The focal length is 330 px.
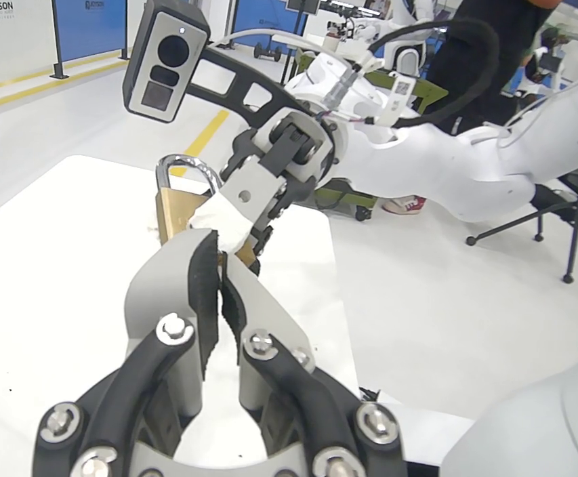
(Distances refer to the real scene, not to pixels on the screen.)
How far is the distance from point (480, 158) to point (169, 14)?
439 millimetres

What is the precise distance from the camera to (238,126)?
2.972 meters

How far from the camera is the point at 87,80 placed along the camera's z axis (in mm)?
2943

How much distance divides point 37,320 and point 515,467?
1.712 feet

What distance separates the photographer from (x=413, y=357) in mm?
1366

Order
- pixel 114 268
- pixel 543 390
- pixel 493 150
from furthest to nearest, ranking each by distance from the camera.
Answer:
pixel 493 150, pixel 114 268, pixel 543 390

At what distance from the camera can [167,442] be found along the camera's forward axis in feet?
0.250

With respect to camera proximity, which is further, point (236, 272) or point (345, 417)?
point (236, 272)

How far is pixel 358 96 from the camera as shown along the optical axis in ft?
0.954

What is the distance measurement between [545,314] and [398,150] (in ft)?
6.818

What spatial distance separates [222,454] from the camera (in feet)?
0.980

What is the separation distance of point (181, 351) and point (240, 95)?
0.211 m

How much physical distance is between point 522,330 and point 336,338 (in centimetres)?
170.3

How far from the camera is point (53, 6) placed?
246.8 centimetres

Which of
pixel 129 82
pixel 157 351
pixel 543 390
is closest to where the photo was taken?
pixel 157 351

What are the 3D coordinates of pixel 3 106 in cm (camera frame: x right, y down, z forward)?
(-208.8, -99.9, 204.3)

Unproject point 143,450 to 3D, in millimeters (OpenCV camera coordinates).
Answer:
(-28, 42, 57)

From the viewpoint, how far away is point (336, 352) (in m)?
0.451

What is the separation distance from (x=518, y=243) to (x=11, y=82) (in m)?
4.226

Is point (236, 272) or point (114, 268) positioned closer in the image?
point (236, 272)

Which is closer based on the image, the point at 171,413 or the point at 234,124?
the point at 171,413

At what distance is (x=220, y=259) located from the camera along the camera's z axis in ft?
0.406

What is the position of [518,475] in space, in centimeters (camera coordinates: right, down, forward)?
(20.8, 21.2, 29.9)
